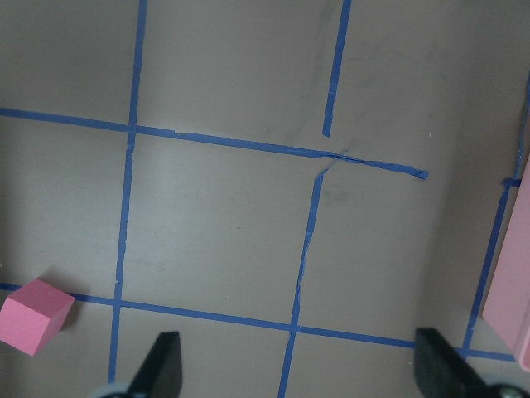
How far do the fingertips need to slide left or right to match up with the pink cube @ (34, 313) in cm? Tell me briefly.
Around 29.4 centimetres left.
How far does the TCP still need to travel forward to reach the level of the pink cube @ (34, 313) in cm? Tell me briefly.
The pink cube @ (34, 313): 28.7 centimetres.
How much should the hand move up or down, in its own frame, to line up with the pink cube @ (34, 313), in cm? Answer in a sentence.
Shift 10.9 centimetres down.
